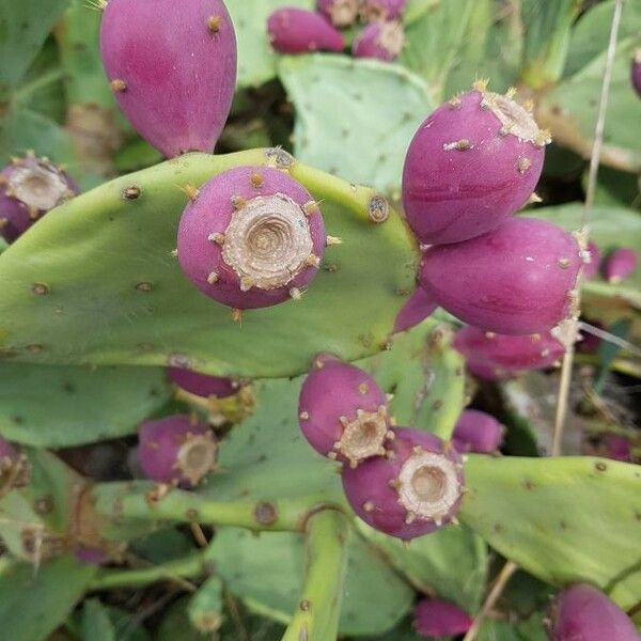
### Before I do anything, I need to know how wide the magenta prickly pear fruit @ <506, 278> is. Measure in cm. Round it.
4cm

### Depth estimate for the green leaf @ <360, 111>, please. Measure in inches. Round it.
30in

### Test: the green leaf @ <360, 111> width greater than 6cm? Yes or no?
yes

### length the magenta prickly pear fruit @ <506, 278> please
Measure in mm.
59mm

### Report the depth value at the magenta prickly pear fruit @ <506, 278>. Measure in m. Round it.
0.46m

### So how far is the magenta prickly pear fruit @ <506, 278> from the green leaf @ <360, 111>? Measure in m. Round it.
0.32m

